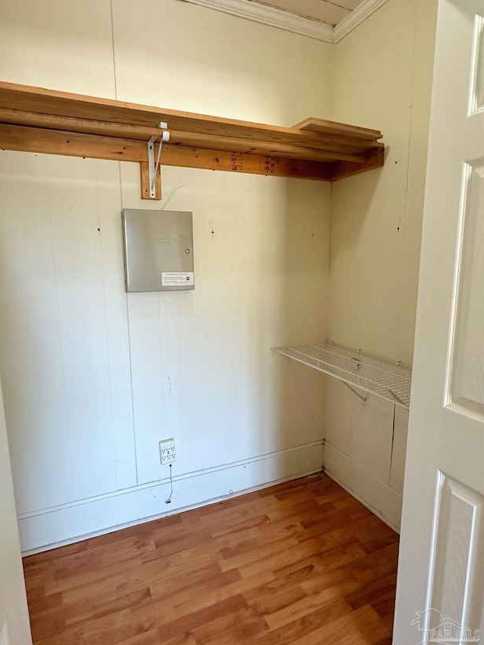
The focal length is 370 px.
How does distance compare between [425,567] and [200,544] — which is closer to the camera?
[425,567]

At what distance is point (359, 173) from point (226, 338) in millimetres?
1149

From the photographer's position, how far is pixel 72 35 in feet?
5.20

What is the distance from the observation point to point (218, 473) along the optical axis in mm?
2173

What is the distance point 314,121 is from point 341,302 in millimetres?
1027

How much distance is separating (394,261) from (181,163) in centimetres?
116

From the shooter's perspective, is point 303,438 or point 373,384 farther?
point 303,438

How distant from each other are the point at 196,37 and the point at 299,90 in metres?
0.61

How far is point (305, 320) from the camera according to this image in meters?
2.29

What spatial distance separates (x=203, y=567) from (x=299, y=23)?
2.77m

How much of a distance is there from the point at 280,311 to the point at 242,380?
461 millimetres

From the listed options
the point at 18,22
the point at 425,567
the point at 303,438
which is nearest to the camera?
the point at 425,567

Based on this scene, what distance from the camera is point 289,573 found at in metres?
1.67

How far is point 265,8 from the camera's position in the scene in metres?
1.87

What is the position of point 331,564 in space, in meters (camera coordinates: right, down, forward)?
(0.41, 1.11, 1.71)

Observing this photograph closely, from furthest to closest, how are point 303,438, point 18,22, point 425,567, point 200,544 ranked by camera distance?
point 303,438
point 200,544
point 18,22
point 425,567

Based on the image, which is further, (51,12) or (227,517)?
(227,517)

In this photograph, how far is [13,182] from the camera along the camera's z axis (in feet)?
5.17

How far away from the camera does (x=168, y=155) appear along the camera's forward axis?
1.81 metres

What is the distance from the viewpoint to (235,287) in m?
2.06

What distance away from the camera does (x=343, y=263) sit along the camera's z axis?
7.20 ft

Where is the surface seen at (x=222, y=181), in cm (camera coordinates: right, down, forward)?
(-10, -74, 195)

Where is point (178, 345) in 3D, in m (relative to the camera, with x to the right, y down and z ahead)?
(-0.34, 0.12, 1.98)
